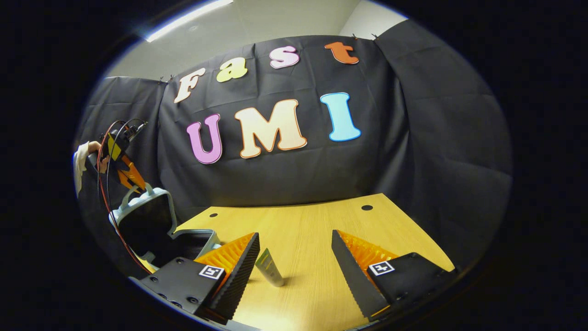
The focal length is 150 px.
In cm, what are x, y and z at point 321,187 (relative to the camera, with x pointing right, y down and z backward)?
(14.6, 10.5, -77.1)

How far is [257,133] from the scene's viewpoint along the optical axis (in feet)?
2.547

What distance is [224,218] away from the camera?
70.7 cm

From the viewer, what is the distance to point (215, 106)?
0.788 m

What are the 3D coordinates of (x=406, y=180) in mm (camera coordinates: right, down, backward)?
(696, 70, -724)

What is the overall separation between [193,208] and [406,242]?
1215mm

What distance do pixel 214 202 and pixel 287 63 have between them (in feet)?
3.847

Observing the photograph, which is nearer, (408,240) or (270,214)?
(408,240)

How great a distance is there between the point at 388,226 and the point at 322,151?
0.515 metres

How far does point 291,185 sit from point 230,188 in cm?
36.7

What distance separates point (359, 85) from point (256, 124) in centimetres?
69.2

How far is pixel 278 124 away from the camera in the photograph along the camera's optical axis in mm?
766

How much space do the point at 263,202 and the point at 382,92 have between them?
1062 mm

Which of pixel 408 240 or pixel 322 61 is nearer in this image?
pixel 408 240

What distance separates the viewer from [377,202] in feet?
2.110

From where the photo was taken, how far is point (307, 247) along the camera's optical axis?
433 mm

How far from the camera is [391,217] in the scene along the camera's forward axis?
18.89 inches

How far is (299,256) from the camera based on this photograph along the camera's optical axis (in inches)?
15.40

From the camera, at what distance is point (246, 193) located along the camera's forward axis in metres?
0.816

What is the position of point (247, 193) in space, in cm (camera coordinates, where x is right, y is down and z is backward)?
(-26.9, 15.3, -81.6)
